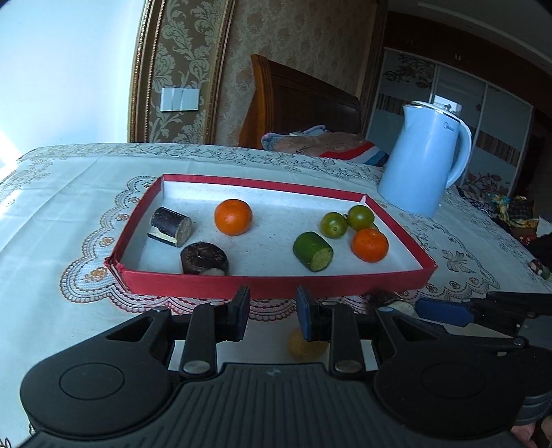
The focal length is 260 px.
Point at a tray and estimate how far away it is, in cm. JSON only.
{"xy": [263, 262], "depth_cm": 26.0}
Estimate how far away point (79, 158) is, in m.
0.424
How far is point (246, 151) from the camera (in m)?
0.620
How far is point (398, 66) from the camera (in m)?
2.793
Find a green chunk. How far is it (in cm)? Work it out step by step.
Location: (311, 249)
Edge pixels: (298, 236), (327, 265)
Apparent span = √((327 − 298)² + (265 − 236)²) = 41 px
True span ≈ 4.2 cm
Depth = focal length × true span ÷ apparent span = 260 × 4.2 ÷ 41 = 26.6 cm
